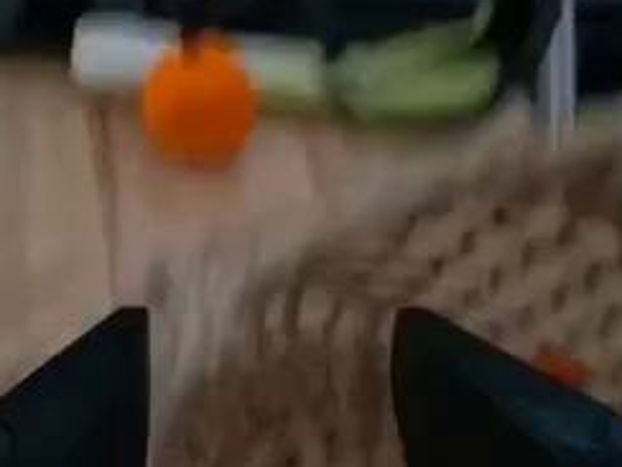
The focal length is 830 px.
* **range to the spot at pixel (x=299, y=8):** 26.4 inches
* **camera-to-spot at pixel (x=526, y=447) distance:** 3.0 inches
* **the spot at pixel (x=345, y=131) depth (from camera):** 23.9 inches
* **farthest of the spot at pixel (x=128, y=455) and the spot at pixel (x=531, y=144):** The spot at pixel (x=531, y=144)
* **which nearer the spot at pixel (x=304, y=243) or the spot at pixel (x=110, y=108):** The spot at pixel (x=304, y=243)
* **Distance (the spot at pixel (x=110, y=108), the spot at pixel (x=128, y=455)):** 20.2 inches
